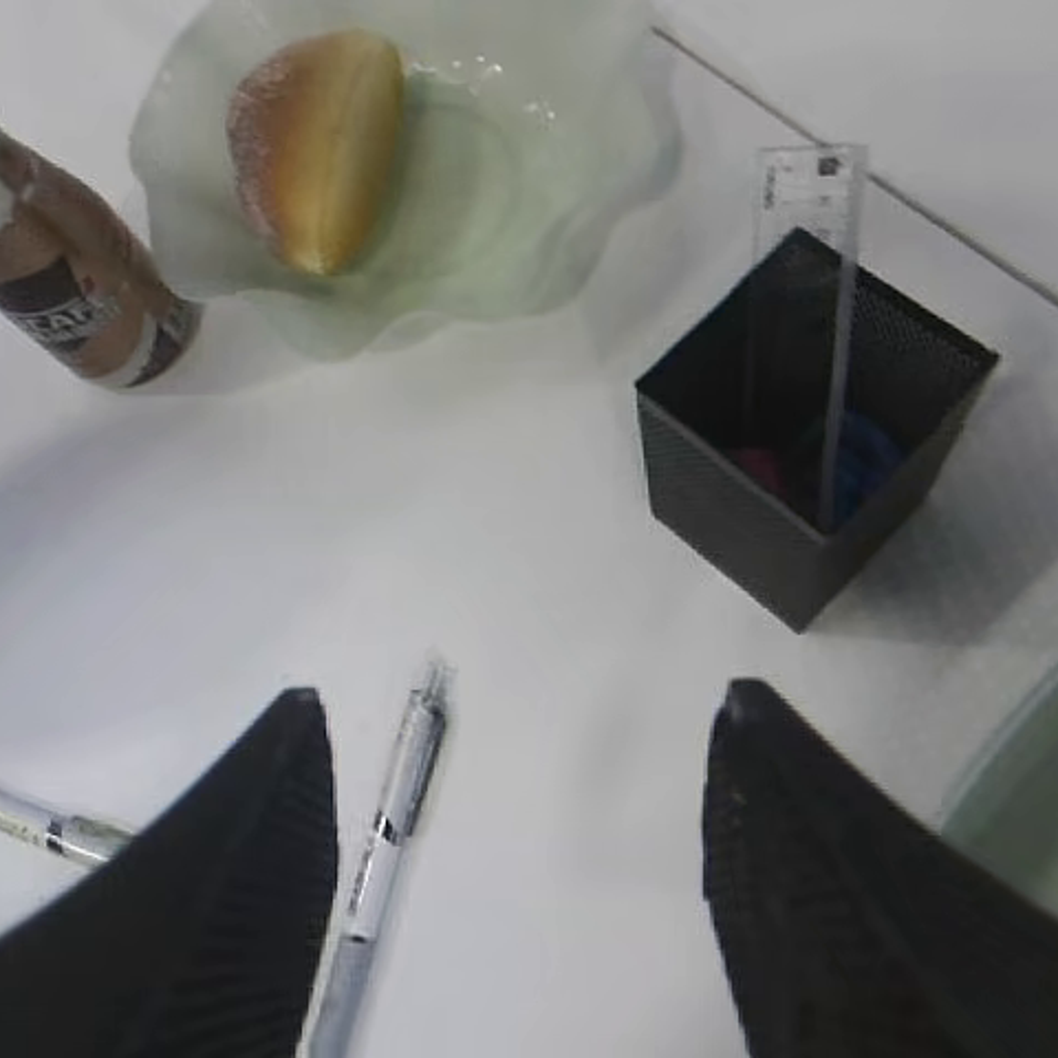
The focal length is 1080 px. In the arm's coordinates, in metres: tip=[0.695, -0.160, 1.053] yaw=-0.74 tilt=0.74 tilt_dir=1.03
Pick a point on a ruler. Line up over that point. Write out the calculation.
Ruler: pixel (832, 309)
Where the gripper would land: (634, 786)
Error right in the picture ≈ 0.071 m
Error up in the picture ≈ 0.139 m
Picture right, in the arm's axes = (cos(yaw), sin(yaw)) = (cos(-0.74), sin(-0.74)) = (0.738, -0.674)
Picture up, in the arm's axes = (-sin(yaw), cos(yaw)) = (0.674, 0.738)
Move = error right × picture right + error up × picture up = 0.071 × (0.738, -0.674) + 0.139 × (0.674, 0.738) = (0.146, 0.055) m
New position = tip + move = (0.695, -0.160) + (0.146, 0.055) = (0.841, -0.105) m
Distance to move = √(0.146² + 0.055²) = 0.156 m
Lined up already (within 0.02 m)? 0.156 ≥ 0.02, so no
